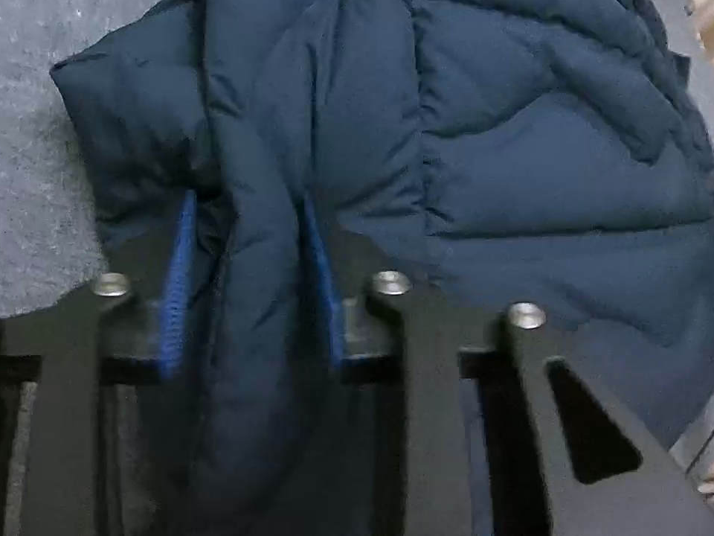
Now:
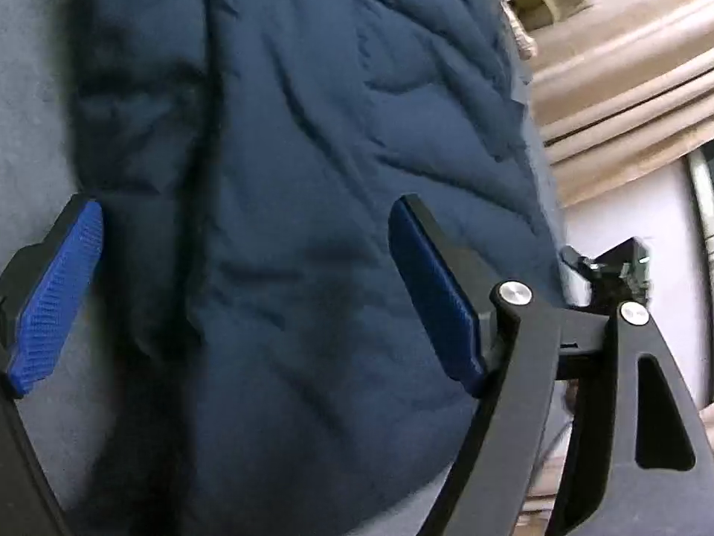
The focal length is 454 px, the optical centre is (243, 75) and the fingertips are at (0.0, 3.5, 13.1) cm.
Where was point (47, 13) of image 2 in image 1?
[55, 135]
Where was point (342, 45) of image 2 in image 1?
[392, 90]
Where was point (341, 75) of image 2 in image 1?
[388, 135]
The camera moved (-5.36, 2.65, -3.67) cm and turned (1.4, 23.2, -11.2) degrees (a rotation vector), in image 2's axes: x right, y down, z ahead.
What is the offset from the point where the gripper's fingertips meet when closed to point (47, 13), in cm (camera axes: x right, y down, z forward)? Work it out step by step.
Same point in image 1: (55, 135)
Lens distortion: large, but it has little effect on this depth
Corrected for the turn = (55, 135) rotated by (-1.4, -23.2, 11.2) degrees = (-236, 96)
Shift in x = -236 - 47 = -283 px
Pixels from centre = -236 - 243 = -479 px
Depth = (focal length · move right - pixels from centre · move ahead) / shift = (454 · (-5.36) - (-479) · (-3.67)) / (-283) = (-2433.44 - 1757.93) / (-283) = -4191.37 / (-283) = 14.8 cm
Right of the camera ≈ -6.9 cm
Down from the camera ≈ -2.2 cm
Offset = (right, down, depth) - fingertips = (-6.9, -2.2, 14.8) - (0.0, 3.5, 13.1) = (-6.9, -5.7, 1.7) cm
Is that point where the fingertips would close? no
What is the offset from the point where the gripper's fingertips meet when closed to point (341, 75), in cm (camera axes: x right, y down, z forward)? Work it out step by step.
Same point in image 1: (388, 135)
Lens distortion: small
Corrected for the turn = (388, 135) rotated by (-1.4, -23.2, 11.2) degrees = (186, 152)
Shift in x = 186 - 341 = -155 px
Pixels from centre = 186 - 243 = -57 px
Depth = (focal length · move right - pixels from centre · move ahead) / shift = (454 · (-5.36) - (-57) · (-3.67)) / (-155) = (-2433.44 - 209.19) / (-155) = -2642.63 / (-155) = 17.0 cm
Right of the camera = (x - centre x) · depth / focal length = (341 - 243) · 17.0 / 454 = 3.7 cm
Down from the camera = (y - centre y) · depth / focal length = (75 - 75) · 17.0 / 454 = 0.0 cm
Offset = (right, down, depth) - fingertips = (3.7, 0.0, 17.0) - (0.0, 3.5, 13.1) = (3.7, -3.5, 3.9) cm
Is that point where the fingertips would close? no
